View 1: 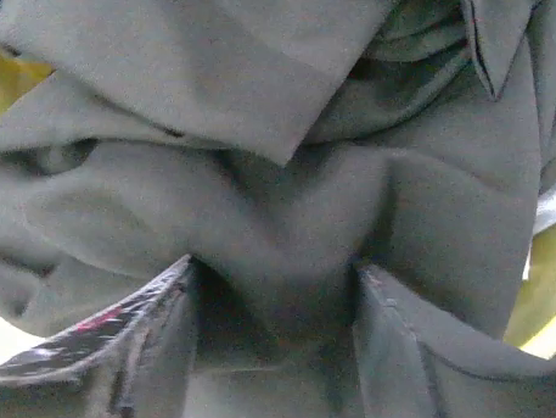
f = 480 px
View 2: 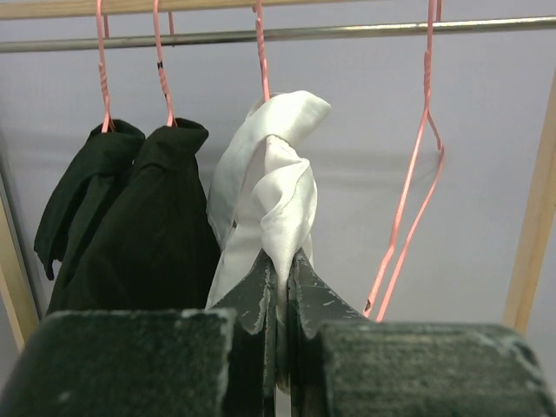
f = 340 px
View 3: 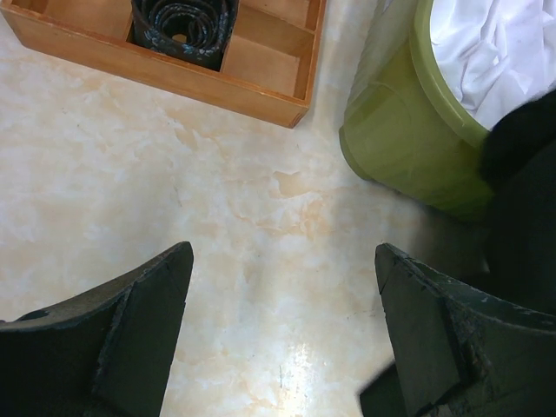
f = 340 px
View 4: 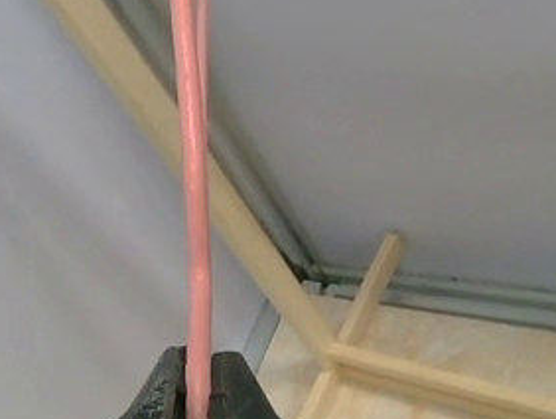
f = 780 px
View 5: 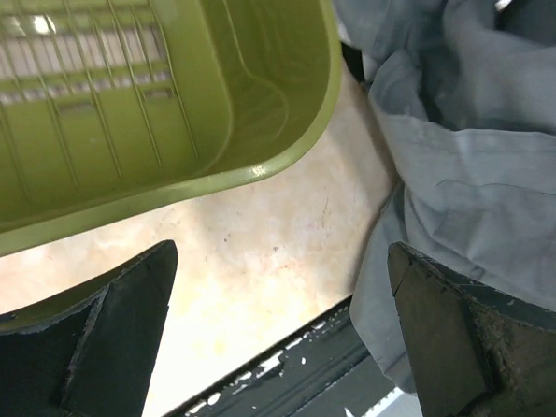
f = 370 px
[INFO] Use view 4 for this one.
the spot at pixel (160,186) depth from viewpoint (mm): 661
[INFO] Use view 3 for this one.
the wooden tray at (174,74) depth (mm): 306
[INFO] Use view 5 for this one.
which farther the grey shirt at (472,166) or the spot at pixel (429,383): grey shirt at (472,166)
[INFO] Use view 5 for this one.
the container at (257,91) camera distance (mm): 289
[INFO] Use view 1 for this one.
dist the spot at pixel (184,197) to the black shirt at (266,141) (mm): 26
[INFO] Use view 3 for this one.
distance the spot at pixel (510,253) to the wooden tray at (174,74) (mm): 300
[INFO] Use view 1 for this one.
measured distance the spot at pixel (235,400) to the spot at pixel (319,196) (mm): 72
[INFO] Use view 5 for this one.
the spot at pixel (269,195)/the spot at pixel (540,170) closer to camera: spot at pixel (540,170)
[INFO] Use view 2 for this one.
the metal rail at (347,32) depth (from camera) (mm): 285
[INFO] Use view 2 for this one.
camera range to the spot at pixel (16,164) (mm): 513
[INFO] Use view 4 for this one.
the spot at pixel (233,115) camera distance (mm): 665
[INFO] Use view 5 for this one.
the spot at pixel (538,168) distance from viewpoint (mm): 265
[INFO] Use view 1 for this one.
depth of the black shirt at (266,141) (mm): 122
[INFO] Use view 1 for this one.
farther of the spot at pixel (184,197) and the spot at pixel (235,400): spot at pixel (235,400)
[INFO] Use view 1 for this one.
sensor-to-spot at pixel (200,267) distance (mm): 136
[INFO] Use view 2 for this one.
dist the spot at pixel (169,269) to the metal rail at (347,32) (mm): 239
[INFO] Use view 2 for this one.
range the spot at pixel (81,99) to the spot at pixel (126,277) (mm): 417
